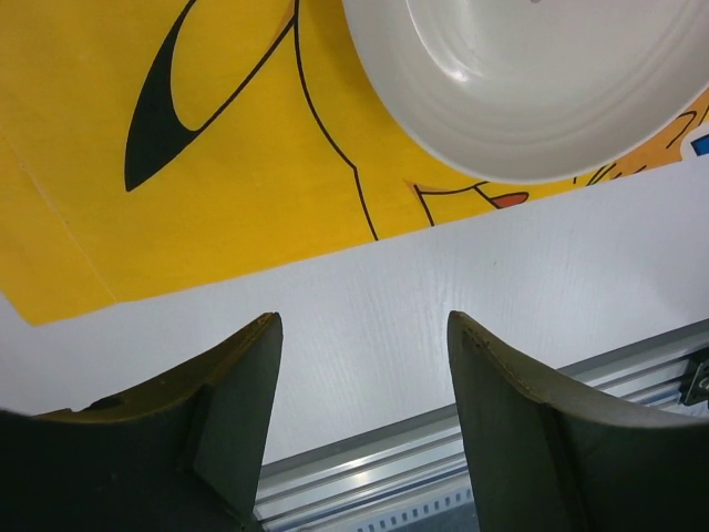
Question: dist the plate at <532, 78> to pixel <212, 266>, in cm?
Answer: 18.4 cm

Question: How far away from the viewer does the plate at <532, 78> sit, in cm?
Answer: 20.7 cm

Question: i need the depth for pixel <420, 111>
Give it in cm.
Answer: 19.0 cm

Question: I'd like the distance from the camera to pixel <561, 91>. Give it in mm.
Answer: 214 mm

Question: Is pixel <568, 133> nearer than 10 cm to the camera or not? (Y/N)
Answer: N

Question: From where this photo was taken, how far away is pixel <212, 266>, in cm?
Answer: 22.4 cm

